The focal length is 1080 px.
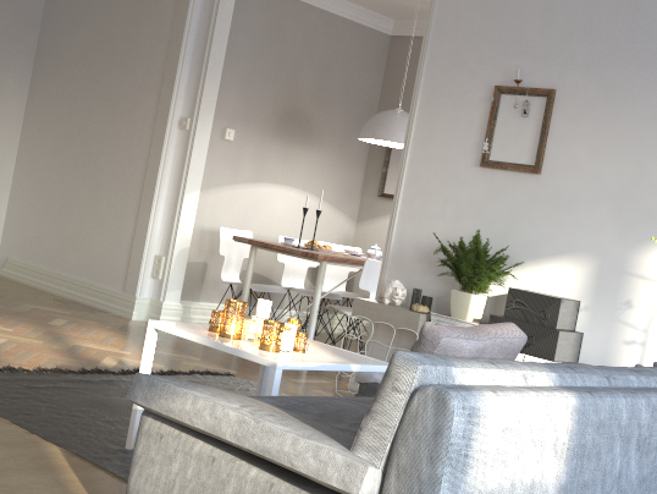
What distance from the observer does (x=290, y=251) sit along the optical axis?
732 centimetres

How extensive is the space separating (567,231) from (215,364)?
2.25m

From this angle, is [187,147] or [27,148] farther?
[27,148]

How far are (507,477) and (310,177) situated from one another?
6.60m

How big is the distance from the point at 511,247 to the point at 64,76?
14.9 ft

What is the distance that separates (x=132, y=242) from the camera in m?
8.04

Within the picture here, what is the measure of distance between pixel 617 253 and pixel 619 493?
2687 millimetres

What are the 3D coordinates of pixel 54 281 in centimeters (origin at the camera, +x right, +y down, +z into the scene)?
(-219, 28, 861)

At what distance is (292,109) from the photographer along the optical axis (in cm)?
879

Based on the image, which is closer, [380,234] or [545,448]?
[545,448]

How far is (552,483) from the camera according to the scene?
2.76 meters

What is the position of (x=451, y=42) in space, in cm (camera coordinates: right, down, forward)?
(73, -121, 640)

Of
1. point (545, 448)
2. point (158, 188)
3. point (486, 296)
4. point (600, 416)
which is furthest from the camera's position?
point (158, 188)

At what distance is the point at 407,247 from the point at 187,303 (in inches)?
94.9

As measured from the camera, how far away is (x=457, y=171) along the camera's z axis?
6.28 meters

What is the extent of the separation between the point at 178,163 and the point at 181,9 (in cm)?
114

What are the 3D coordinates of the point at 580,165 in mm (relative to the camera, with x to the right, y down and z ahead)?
(1335, -431, 5753)

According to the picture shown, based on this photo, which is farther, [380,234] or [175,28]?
[380,234]

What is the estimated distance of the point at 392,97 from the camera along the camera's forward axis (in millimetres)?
9448

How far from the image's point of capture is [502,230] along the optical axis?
6.04m

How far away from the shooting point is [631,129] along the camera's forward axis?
18.3ft

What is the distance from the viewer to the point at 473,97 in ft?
20.5

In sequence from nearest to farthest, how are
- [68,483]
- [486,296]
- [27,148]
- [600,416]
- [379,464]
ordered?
[379,464] < [600,416] < [68,483] < [486,296] < [27,148]
